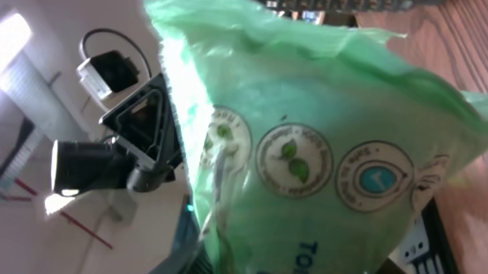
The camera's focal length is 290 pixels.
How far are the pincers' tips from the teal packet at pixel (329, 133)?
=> 46 mm
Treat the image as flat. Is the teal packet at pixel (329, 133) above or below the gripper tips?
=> above
